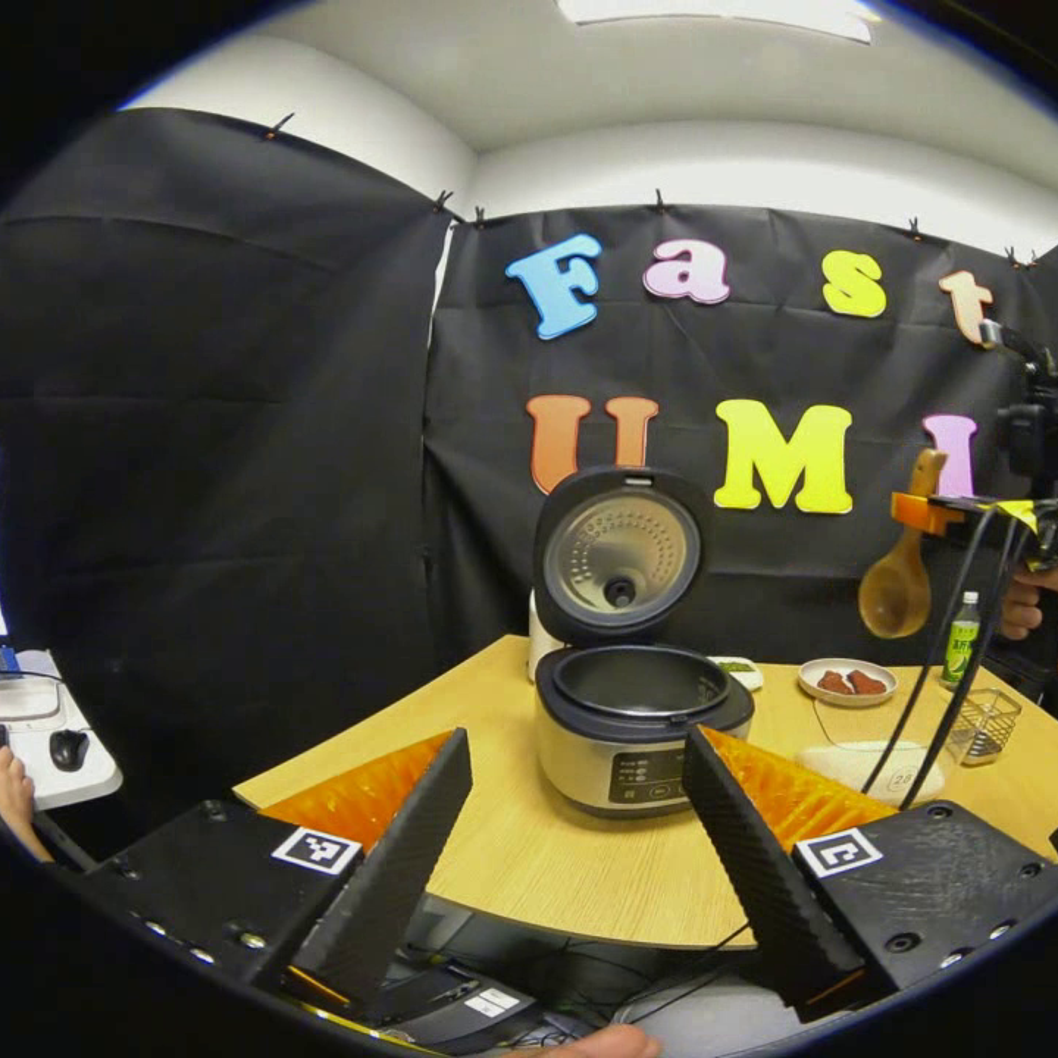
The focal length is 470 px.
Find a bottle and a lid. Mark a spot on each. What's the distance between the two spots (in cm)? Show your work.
Bottle: pixel (967, 622), depth ≈ 65.5 cm
Lid: pixel (620, 516), depth ≈ 51.7 cm
Offset in the image plane ≈ 70.6 cm
Depth offset = 65.5 − 51.7 = 13.8 cm
Total distance = √(offset in the image plane² + depth offset²) = √(70.6² + 13.8²) = 71.9 cm
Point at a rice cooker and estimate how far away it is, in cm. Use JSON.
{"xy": [634, 688], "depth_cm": 50.6}
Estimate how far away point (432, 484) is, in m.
1.118
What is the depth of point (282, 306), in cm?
69.5
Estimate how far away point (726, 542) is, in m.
1.053
